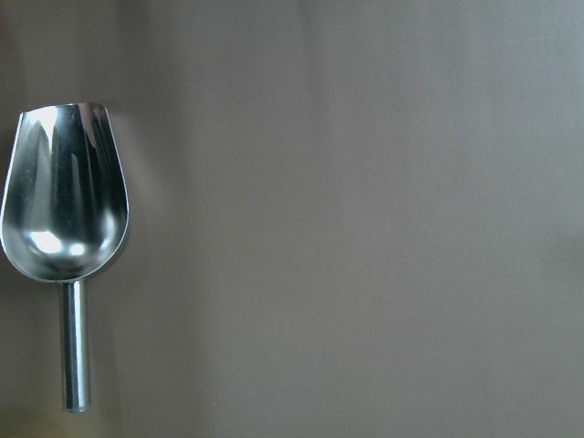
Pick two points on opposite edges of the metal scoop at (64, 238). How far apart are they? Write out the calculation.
Real span ≈ 23.4 cm
Edge pixels: (64, 105), (64, 406)
Span in pixels = 406 - 105 = 301 px
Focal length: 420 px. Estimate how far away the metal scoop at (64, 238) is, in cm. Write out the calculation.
Distance = focal length × real span / span in pixels = 420 × 23.4 / 301 = 32.7 cm
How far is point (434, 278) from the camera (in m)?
0.366
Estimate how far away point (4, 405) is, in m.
0.358
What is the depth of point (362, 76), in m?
0.361
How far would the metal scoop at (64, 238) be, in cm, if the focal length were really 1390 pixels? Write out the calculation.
Distance = focal length × real span / span in pixels = 1390 × 23.4 / 301 = 108.1 cm
